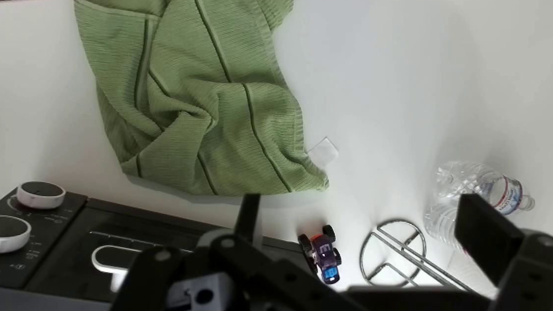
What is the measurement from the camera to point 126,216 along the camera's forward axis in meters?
0.437

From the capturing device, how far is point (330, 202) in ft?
1.856

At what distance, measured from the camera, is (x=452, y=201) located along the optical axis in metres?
0.604

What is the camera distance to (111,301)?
29.7 centimetres

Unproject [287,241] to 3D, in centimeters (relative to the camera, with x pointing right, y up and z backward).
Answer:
(1.7, -13.2, -55.4)

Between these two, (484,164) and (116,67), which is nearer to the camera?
(116,67)

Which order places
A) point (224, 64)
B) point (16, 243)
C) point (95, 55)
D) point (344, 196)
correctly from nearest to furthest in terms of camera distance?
point (16, 243), point (95, 55), point (224, 64), point (344, 196)

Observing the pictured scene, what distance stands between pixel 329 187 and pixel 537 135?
40.8 cm

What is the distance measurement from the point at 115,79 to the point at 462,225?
1.304 feet

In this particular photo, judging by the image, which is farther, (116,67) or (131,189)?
(131,189)

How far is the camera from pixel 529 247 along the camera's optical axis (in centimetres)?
10.9

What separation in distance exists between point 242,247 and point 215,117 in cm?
36.3

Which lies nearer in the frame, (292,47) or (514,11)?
(292,47)

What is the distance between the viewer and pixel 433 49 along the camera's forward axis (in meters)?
0.566

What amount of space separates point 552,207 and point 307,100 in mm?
535

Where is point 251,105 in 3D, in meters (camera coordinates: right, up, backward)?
(-0.033, 0.067, -0.483)

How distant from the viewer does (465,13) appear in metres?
0.569

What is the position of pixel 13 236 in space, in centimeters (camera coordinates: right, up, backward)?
(-21.7, -6.7, -30.8)

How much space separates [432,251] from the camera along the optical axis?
2.051ft

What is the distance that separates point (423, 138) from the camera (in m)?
0.588

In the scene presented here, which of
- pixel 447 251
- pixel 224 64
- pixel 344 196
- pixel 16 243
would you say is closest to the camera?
pixel 16 243

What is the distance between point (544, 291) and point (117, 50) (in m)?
0.452

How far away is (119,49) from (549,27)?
2.229 feet
